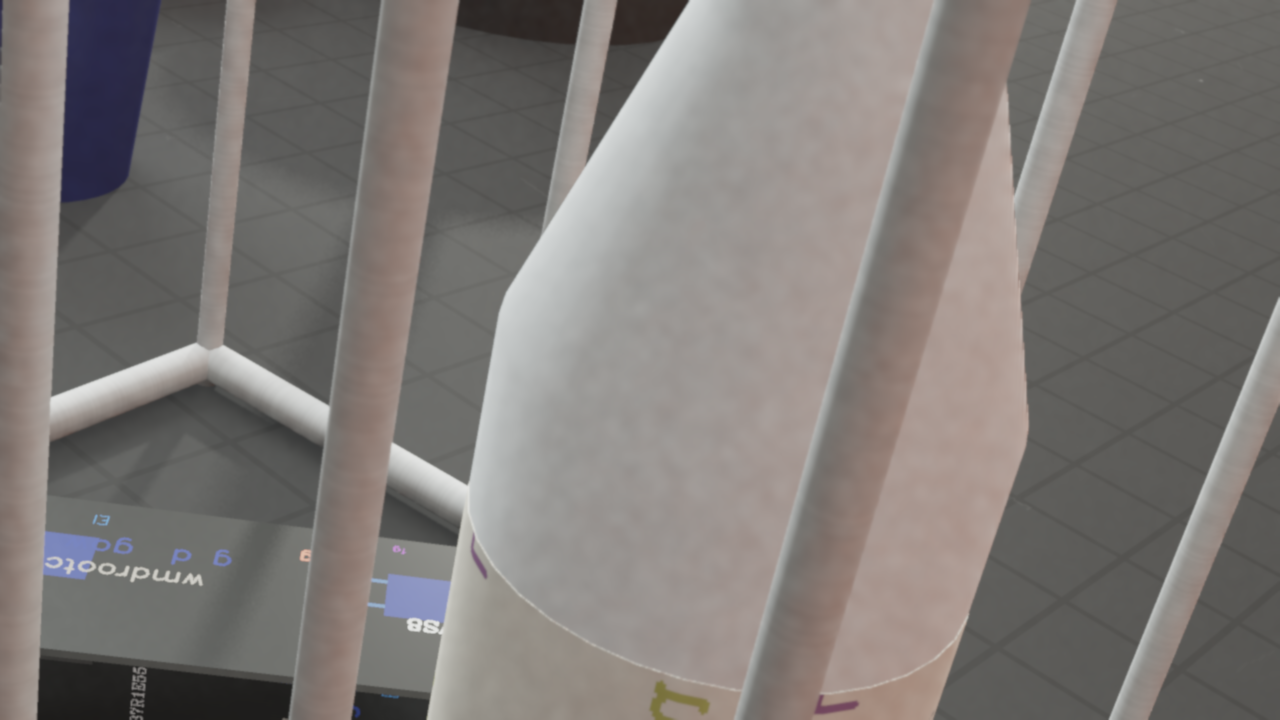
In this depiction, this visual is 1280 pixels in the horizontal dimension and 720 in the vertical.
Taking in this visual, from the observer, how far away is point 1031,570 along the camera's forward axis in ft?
1.431

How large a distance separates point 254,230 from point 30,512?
327mm

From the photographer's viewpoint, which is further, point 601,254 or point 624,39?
point 624,39

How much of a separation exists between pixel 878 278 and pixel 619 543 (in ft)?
0.210

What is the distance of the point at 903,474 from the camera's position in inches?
6.97

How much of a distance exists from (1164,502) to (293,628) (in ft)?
0.871

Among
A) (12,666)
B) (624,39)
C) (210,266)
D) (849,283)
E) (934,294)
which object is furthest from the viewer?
(624,39)

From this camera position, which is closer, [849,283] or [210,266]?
[849,283]

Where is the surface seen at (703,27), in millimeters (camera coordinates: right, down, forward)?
(6, -33, 176)

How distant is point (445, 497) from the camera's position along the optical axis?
399mm

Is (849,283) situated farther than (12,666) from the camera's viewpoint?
No

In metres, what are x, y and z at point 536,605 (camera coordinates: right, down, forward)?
(-0.011, 0.026, 0.191)

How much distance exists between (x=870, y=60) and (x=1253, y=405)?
0.481 feet

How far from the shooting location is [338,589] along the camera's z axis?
168mm

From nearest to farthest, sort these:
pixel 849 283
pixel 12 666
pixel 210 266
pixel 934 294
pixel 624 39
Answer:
pixel 934 294, pixel 849 283, pixel 12 666, pixel 210 266, pixel 624 39

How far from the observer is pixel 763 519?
0.175m

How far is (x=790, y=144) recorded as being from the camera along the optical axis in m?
0.170

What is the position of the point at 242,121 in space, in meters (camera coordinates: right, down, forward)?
(-0.090, -0.054, 0.407)

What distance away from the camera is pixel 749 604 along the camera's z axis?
180 millimetres

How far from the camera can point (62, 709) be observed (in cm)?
29.1

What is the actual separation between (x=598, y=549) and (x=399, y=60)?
6.0 cm

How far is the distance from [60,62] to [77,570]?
151 mm

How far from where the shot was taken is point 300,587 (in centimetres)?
31.2
